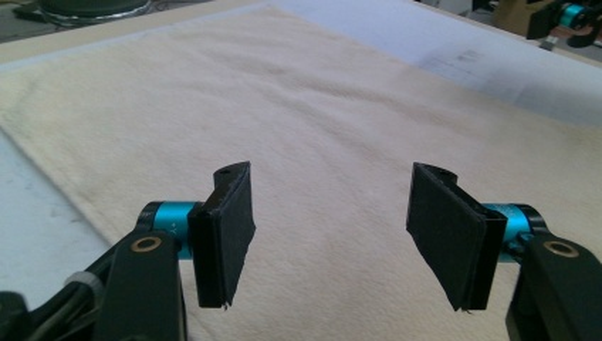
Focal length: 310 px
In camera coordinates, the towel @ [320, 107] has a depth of 0.282 m.
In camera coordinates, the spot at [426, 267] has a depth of 0.179 m.
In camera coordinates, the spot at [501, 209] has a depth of 0.077 m.
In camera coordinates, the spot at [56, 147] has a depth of 0.213 m.
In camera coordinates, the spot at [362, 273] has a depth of 0.172 m.
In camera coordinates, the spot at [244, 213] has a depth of 0.093 m.
